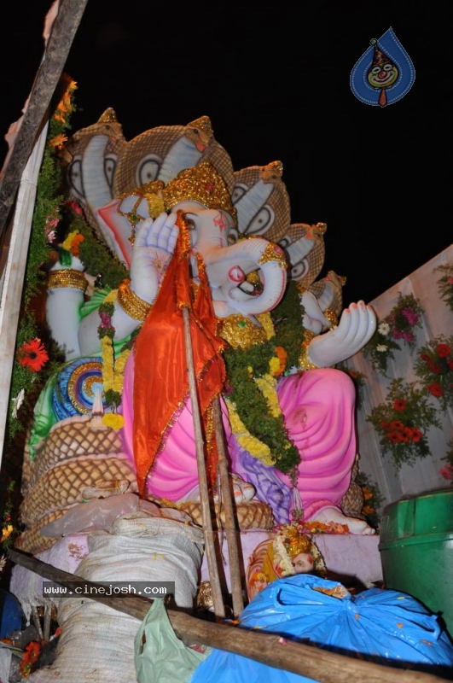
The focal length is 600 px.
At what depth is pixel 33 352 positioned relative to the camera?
8.36 feet

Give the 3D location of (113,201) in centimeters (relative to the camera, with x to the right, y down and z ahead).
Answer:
(-82, -101, 436)

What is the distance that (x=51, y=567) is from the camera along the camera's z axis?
2.55 metres

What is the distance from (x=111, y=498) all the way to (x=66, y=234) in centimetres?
199

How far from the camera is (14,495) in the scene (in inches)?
148

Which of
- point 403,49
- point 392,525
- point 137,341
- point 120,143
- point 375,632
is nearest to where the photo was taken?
point 375,632

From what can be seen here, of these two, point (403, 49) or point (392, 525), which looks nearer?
point (392, 525)

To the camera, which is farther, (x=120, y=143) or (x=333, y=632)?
(x=120, y=143)

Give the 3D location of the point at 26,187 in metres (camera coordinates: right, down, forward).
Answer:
(-0.77, -0.59, 2.30)

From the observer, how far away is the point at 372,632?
163 centimetres

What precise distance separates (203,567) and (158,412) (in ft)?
2.84

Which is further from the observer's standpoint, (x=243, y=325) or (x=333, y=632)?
(x=243, y=325)

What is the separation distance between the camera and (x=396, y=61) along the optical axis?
5258 millimetres

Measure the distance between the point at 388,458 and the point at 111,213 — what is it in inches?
116

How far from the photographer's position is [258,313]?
4055mm

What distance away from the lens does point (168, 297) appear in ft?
11.7

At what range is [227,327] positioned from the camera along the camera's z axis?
4000mm

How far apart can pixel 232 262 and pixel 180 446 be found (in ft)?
4.16

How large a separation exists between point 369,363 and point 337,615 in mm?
3722

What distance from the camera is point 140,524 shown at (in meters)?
2.51

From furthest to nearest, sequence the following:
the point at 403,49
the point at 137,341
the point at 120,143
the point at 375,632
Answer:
the point at 403,49, the point at 120,143, the point at 137,341, the point at 375,632

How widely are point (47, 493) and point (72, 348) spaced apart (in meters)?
1.12

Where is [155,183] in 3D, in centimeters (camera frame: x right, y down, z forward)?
(-50, -111, 427)
